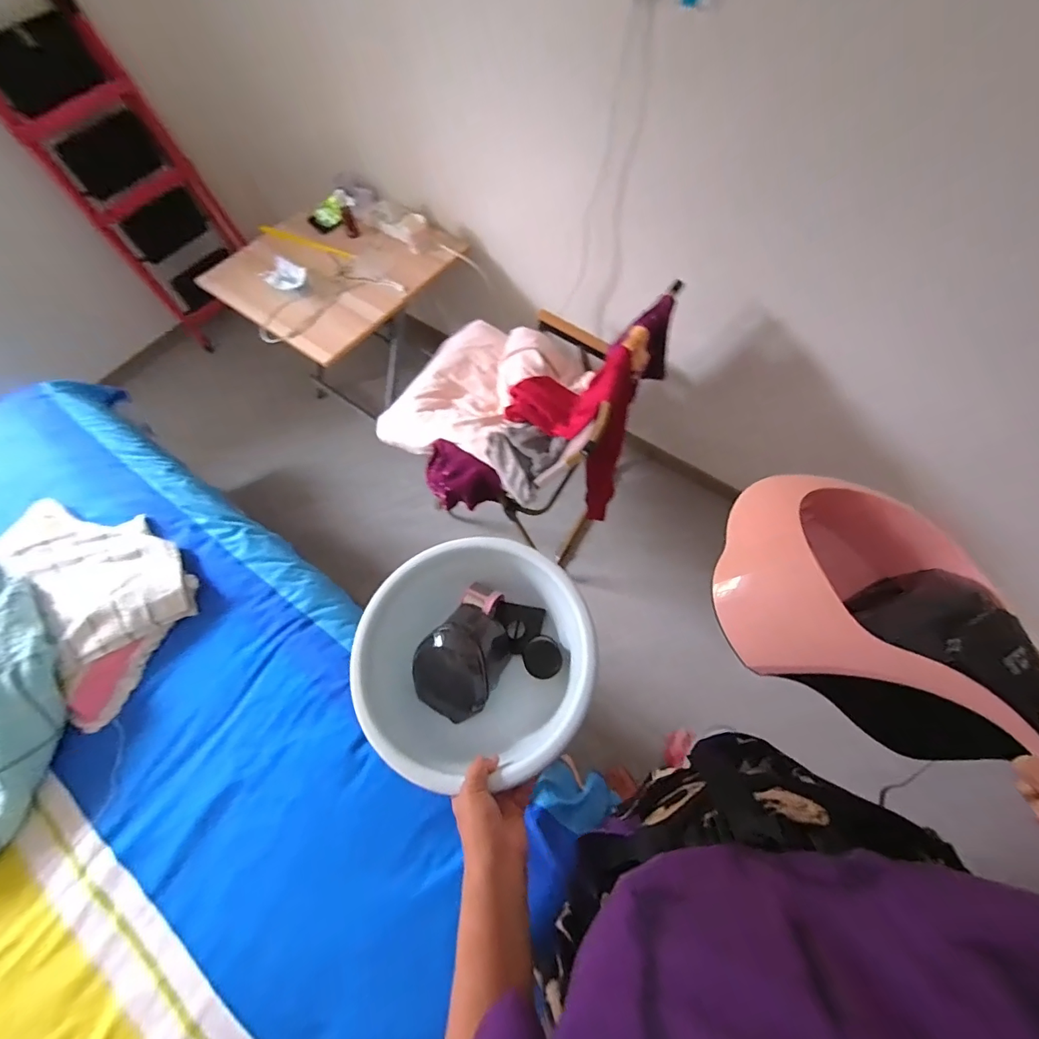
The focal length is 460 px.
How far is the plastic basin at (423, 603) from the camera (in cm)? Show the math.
Edges: (455, 539), (455, 794)
Real span ≈ 32.9 cm
Span in the image = 794 - 539 = 255 px
Depth = focal length × real span / span in the image = 460 × 32.9 / 255 = 59.3 cm
